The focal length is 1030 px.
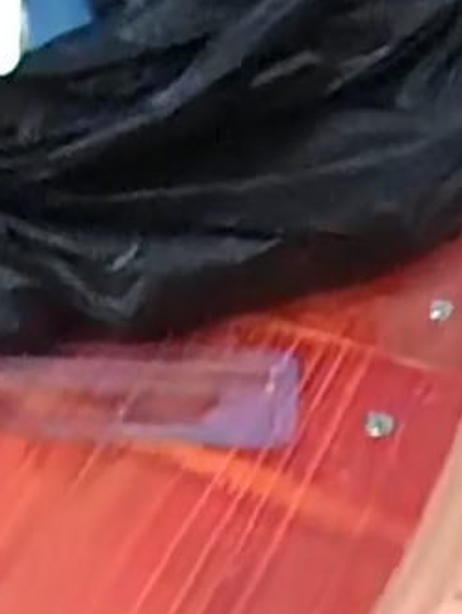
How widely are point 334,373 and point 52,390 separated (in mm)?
116

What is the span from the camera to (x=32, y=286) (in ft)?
1.335

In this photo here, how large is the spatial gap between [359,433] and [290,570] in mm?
66

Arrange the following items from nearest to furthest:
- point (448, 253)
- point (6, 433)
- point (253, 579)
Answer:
point (253, 579) → point (6, 433) → point (448, 253)

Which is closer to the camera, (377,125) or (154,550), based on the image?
(154,550)

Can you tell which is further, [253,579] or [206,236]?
[206,236]

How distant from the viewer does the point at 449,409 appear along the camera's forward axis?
405 mm

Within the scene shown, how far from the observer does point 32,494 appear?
393 mm

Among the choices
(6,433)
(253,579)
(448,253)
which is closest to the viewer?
(253,579)

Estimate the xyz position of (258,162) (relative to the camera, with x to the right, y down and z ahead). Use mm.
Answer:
(10, -56, 405)

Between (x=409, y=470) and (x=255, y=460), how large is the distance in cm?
5.8

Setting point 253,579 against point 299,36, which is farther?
point 299,36

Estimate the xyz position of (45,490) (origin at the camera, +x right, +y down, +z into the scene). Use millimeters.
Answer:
(-72, 72, 394)

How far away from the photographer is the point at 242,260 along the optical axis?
1.368 ft

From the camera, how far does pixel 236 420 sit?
0.415 metres

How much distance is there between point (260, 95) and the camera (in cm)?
40.6

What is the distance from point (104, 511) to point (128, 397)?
0.165 feet

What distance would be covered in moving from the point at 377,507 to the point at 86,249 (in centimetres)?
14.9

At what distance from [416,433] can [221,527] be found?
8.5 centimetres

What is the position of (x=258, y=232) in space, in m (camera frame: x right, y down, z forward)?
(0.011, -0.029, 0.412)

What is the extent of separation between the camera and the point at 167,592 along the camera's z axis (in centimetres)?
36.6

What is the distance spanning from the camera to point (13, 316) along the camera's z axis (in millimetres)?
413

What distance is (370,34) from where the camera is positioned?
0.437 metres
